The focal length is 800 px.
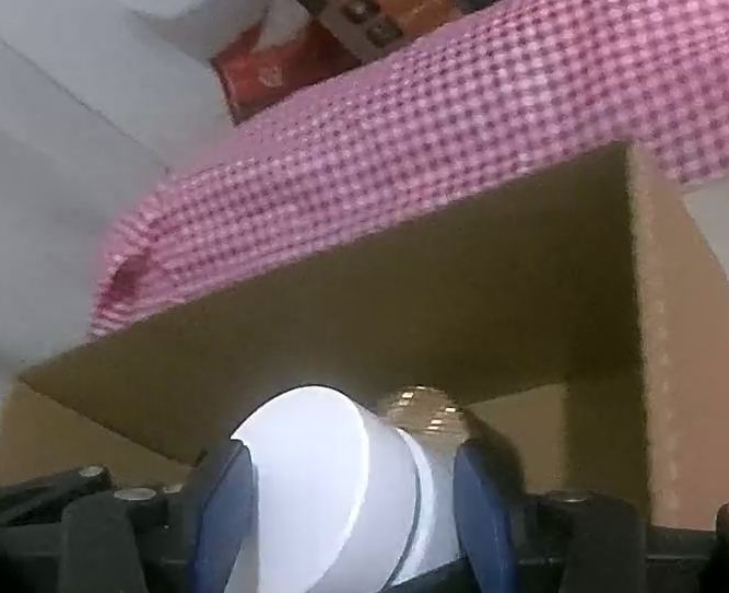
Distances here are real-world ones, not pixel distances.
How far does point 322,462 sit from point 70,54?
1458 mm

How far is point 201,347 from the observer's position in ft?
1.04

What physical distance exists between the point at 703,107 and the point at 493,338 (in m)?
0.14

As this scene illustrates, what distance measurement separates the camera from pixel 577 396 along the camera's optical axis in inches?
11.84

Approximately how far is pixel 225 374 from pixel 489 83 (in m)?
0.20

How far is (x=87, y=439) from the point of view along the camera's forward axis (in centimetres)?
39.2

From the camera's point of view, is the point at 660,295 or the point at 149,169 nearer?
the point at 660,295

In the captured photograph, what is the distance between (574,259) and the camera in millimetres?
240

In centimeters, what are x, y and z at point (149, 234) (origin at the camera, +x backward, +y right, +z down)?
(-53.2, -14.3, -4.0)

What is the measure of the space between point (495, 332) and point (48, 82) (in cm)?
139.0

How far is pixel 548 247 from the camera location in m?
0.24

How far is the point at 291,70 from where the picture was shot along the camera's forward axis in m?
1.34

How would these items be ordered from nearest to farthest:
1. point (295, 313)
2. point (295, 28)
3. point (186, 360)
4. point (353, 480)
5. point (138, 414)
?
point (353, 480) < point (295, 313) < point (186, 360) < point (138, 414) < point (295, 28)

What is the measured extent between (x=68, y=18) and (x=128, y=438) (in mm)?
1172

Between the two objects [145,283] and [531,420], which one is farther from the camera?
[145,283]

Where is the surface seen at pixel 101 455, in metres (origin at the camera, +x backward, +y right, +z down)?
(-0.395, -0.133, 0.081)

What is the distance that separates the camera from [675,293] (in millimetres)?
184

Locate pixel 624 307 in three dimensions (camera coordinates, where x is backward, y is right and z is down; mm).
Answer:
(-258, 84, 4)

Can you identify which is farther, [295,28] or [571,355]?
[295,28]

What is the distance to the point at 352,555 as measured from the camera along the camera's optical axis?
0.437 ft

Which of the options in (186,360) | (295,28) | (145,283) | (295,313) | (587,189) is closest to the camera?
(587,189)

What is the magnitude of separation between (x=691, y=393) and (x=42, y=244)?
53.36 inches

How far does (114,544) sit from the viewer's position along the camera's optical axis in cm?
8.2
